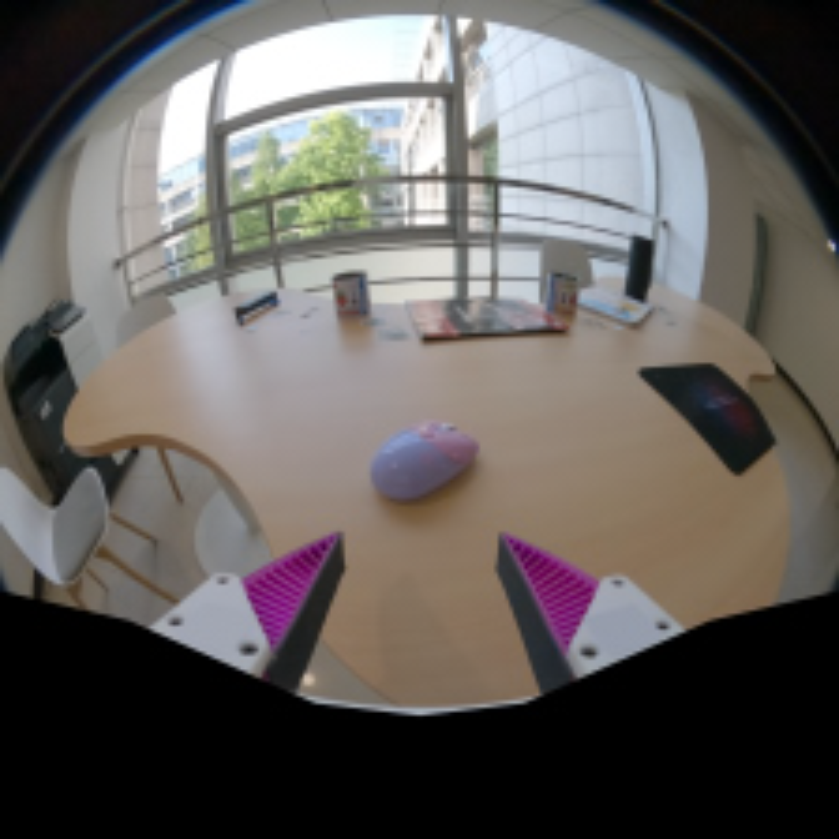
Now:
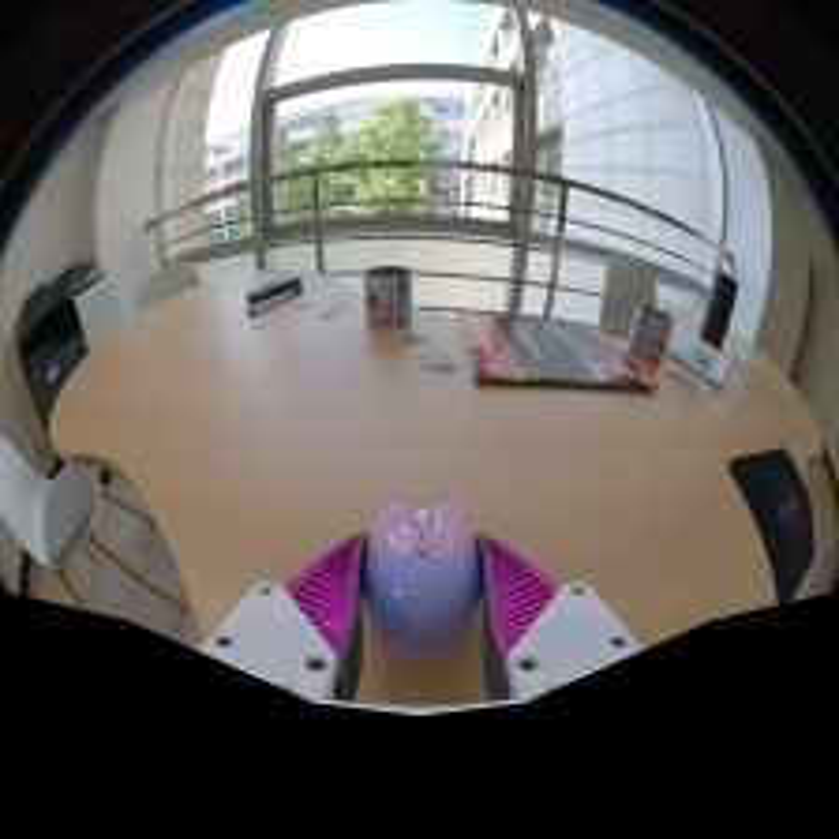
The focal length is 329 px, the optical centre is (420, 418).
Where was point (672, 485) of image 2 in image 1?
[579, 384]
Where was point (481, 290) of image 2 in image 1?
[429, 289]
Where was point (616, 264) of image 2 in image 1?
[549, 247]
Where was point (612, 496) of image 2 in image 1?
[527, 391]
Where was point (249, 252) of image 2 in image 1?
[212, 282]
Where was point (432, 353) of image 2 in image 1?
[389, 328]
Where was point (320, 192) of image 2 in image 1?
[274, 218]
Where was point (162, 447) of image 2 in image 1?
[194, 414]
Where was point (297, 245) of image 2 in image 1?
[257, 270]
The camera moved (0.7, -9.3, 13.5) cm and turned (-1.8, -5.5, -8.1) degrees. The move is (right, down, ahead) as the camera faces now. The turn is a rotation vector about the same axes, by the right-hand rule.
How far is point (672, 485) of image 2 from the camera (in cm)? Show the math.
In image 1: (579, 384)
Lens distortion: too large to triangulate
Estimated depth ≈ 25.1 cm
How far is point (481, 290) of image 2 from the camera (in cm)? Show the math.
In image 1: (429, 289)
Lens distortion: too large to triangulate
Estimated depth ≈ 176.1 cm
